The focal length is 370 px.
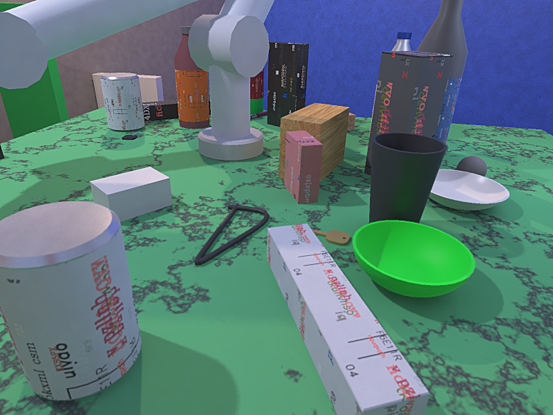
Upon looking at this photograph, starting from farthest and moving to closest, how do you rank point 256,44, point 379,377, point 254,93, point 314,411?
point 254,93
point 256,44
point 314,411
point 379,377

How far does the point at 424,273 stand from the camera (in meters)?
0.37

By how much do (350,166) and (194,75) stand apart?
38.5cm

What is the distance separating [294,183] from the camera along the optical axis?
51.2 cm

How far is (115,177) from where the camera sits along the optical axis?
472mm

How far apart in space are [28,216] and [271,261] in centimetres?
20.8

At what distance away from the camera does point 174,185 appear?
551 mm

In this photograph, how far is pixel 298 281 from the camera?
29.7 centimetres

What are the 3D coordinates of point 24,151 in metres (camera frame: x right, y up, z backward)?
(-0.446, 0.100, -0.662)

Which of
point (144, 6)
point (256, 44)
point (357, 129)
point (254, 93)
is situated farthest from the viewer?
point (254, 93)

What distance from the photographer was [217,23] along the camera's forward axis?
0.57m

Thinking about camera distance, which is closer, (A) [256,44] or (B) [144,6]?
(B) [144,6]

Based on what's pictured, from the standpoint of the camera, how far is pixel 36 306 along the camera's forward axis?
0.662 ft

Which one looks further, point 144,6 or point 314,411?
point 144,6

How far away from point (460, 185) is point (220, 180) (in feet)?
1.19

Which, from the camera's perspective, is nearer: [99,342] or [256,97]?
[99,342]

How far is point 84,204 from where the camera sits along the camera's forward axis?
0.810ft

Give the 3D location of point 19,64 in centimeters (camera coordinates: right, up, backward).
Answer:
(-33.0, 18.3, -48.0)

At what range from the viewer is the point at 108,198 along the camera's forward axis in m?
0.43

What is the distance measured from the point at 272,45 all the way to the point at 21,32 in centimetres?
47.3

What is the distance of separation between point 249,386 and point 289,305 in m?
0.08

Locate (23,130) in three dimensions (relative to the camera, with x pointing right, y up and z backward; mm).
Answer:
(-1537, 468, -2269)

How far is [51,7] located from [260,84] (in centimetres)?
52.2
